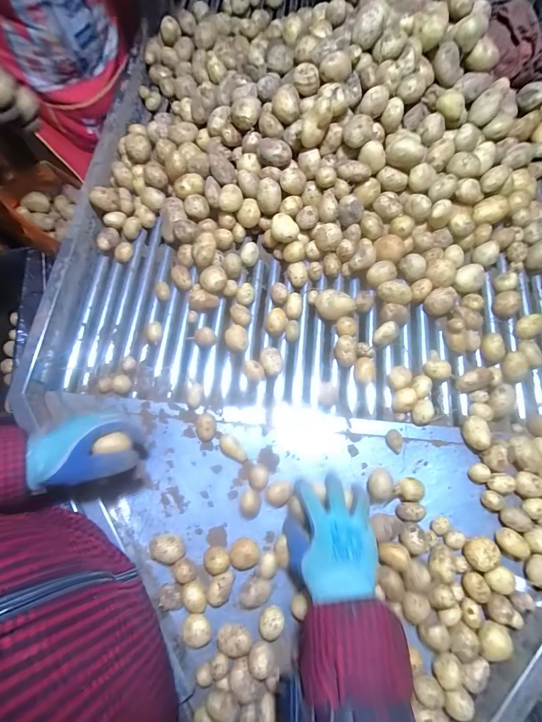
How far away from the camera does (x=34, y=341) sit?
1.677 feet

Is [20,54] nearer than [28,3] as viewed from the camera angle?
No

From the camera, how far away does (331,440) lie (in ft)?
1.658

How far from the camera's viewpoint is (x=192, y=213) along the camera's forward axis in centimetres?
59.3

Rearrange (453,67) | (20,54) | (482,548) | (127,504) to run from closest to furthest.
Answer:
(482,548) < (127,504) < (453,67) < (20,54)

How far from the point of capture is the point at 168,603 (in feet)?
1.386

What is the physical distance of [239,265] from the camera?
56.6 cm

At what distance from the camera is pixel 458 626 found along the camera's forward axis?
412mm

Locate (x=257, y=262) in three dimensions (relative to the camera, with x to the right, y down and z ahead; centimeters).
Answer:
(-2.6, -18.8, 59.7)

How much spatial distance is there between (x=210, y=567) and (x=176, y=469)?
14.8cm

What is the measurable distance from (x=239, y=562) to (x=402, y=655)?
21.8 centimetres

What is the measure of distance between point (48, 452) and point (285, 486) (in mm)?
313

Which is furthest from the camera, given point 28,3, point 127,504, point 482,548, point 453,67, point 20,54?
point 20,54

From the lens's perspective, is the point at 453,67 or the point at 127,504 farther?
the point at 453,67

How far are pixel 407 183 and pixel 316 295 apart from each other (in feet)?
0.875

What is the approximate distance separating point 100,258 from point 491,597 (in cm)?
84.0

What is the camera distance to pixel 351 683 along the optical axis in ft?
0.888

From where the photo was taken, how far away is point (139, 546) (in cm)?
46.5

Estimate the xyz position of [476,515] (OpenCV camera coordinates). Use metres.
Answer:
(0.306, 0.231, 0.467)

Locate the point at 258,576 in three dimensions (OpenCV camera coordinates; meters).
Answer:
(-0.018, 0.303, 0.441)

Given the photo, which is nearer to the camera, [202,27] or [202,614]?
[202,614]

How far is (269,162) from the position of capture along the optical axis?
0.567 m

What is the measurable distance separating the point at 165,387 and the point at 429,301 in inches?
19.02
